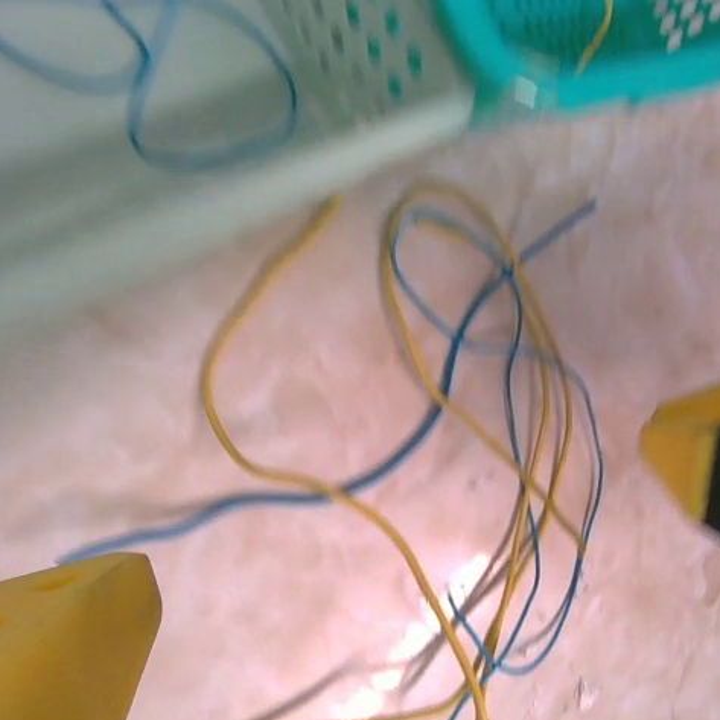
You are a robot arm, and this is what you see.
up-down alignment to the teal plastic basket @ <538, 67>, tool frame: 8 cm up.
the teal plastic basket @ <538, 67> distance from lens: 18 cm.
